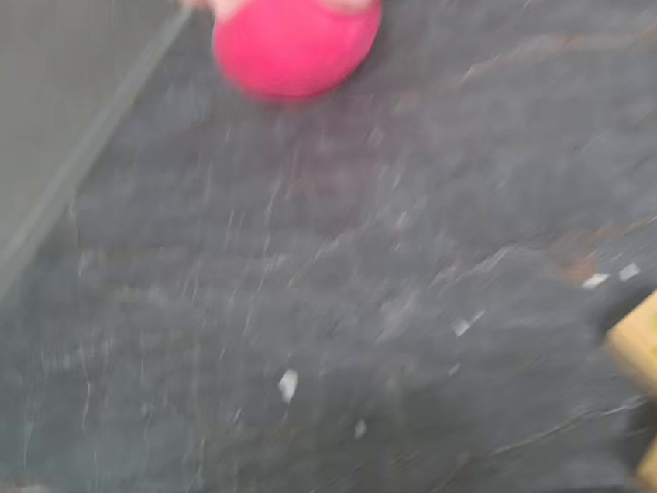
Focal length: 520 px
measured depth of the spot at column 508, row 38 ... 30.3 cm.
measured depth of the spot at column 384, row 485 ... 17.9 cm.
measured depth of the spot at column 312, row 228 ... 25.4 cm.
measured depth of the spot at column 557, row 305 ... 19.9 cm.
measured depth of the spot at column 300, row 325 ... 22.5 cm.
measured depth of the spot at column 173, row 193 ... 29.0 cm.
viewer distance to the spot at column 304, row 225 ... 25.6 cm.
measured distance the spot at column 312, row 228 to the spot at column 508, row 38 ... 16.7 cm.
